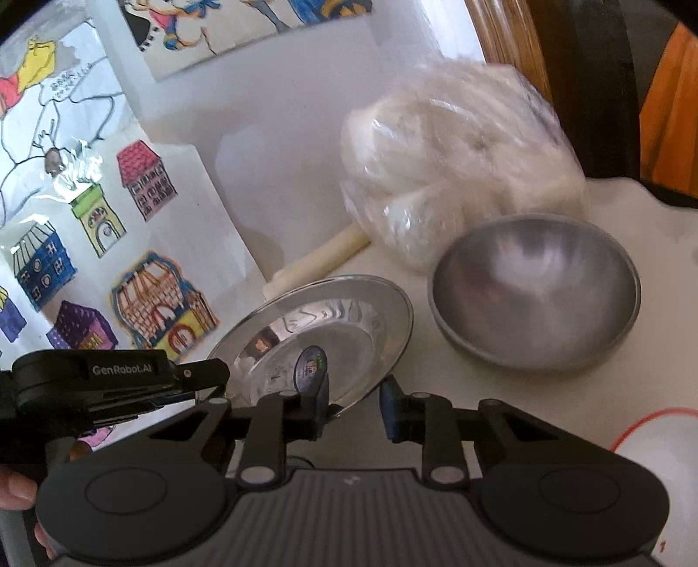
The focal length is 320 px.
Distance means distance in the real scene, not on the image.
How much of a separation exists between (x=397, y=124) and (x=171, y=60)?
19.6 cm

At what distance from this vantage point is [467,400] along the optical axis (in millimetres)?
177

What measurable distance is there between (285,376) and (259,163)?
0.190m

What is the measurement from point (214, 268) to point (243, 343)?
10.0 centimetres

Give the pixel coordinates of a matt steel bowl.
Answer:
(537,297)

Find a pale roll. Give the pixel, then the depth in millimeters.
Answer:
(323, 257), 303 millimeters

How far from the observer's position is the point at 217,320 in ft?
0.944

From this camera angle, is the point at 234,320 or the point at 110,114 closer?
the point at 110,114

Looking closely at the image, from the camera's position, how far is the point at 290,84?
0.249 metres

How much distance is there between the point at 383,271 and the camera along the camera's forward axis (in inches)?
11.23

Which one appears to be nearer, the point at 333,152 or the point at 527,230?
the point at 527,230

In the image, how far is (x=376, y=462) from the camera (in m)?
0.168

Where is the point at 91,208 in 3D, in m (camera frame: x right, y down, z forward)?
(-0.207, -0.074, 0.186)

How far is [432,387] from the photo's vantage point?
0.631 ft

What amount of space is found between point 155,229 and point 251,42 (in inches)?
7.40

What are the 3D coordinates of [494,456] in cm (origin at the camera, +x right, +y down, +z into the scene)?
(3.4, 3.7, 6.6)

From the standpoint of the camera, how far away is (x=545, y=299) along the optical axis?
0.579 feet

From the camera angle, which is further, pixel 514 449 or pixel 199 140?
pixel 199 140

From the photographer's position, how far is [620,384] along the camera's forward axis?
0.448ft
